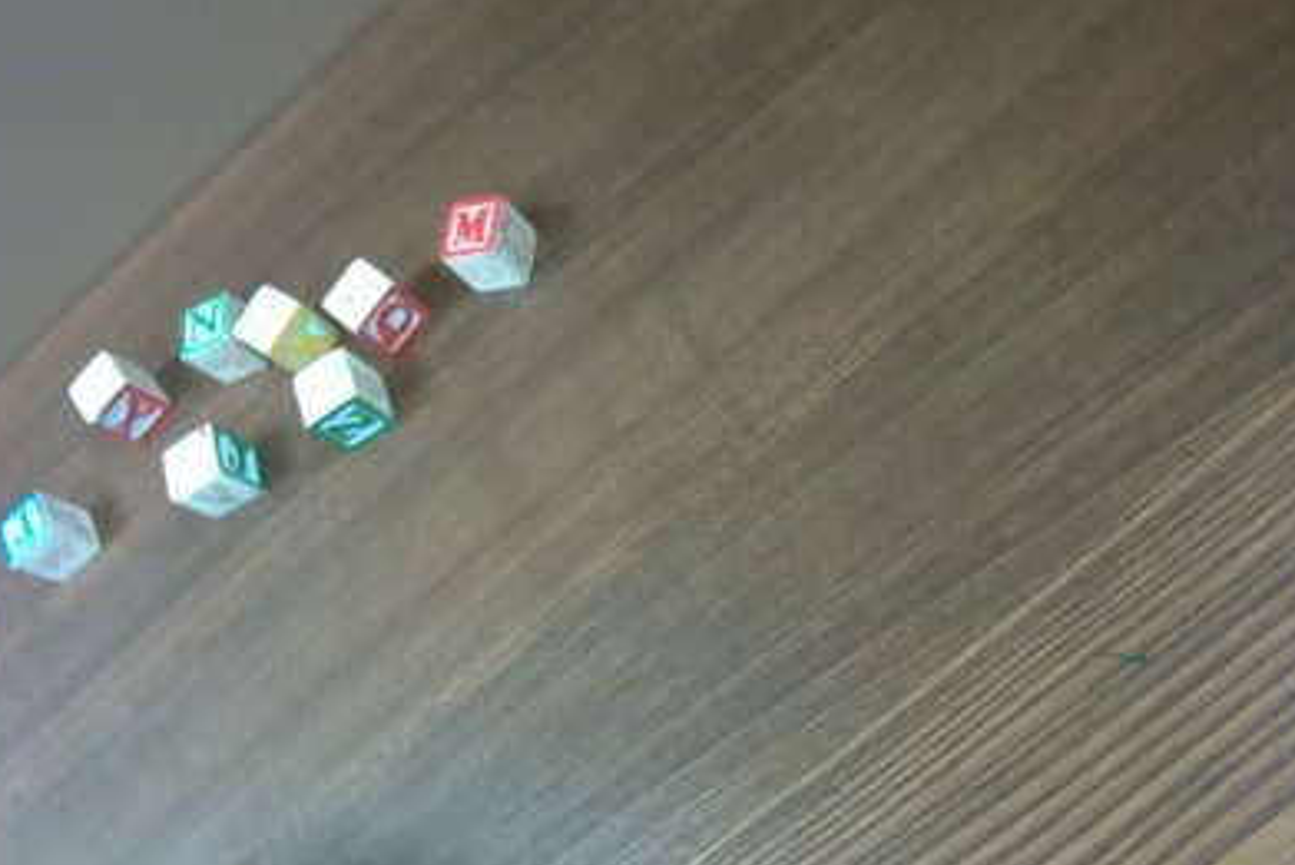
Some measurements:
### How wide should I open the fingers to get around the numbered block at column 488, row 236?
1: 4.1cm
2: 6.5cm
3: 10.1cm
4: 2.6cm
1

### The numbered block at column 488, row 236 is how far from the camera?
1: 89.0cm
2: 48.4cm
2

